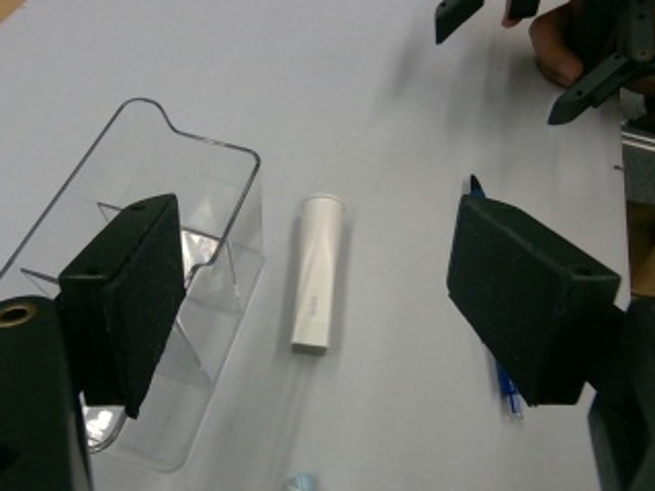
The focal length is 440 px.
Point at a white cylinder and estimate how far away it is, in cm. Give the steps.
Position in the image: (320, 207)
Endpoints: (299, 272), (334, 275)
Span in the image = √((334 − 299)² + (275 − 272)²) = 35 px
Actual span ≈ 1.9 cm
Depth = focal length × actual span / span in the image = 440 × 1.9 / 35 = 23.9 cm
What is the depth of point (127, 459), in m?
0.210
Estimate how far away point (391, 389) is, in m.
0.226
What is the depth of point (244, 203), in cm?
18.3
